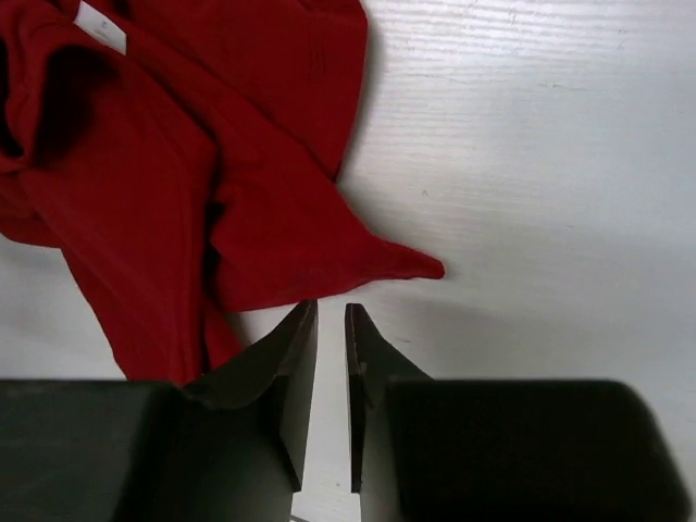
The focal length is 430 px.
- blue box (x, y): No blue box in view
